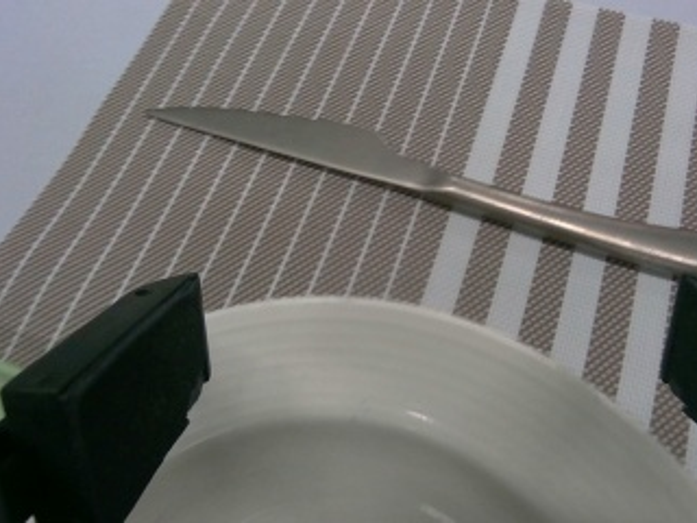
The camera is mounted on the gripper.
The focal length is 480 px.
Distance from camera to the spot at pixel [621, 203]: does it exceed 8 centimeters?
Yes

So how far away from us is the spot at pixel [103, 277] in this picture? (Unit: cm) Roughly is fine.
18

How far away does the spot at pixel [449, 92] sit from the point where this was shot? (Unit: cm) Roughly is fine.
19

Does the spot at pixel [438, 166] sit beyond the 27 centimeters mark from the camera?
No

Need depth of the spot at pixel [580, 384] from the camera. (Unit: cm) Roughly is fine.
11

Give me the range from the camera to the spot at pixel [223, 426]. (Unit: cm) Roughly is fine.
12

